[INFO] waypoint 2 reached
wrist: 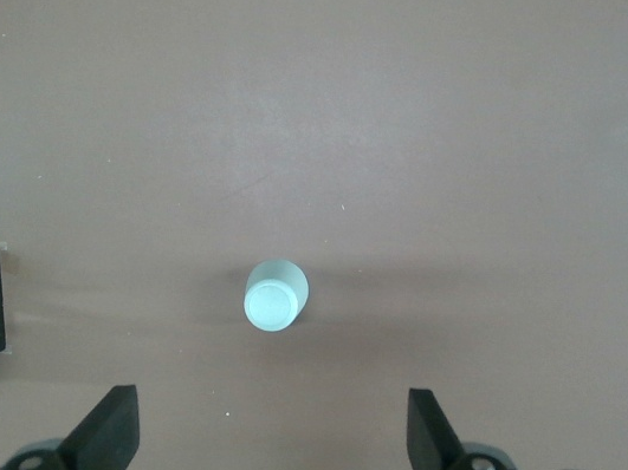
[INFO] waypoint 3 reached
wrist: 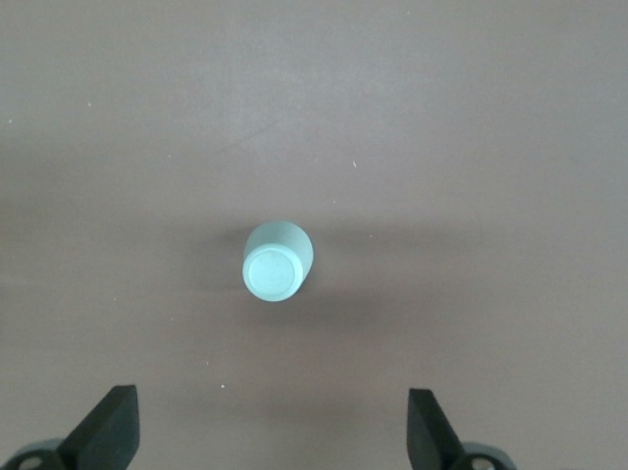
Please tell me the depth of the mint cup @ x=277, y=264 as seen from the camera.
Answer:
424 mm, roughly.
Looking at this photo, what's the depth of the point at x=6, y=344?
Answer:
Close to 527 mm.
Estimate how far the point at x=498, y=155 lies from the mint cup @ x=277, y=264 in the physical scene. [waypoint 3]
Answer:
Roughly 264 mm.
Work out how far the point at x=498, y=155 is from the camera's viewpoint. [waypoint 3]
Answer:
Estimated at 488 mm.
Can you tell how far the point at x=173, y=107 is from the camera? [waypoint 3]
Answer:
About 479 mm from the camera.
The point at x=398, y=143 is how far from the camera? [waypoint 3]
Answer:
Roughly 486 mm.
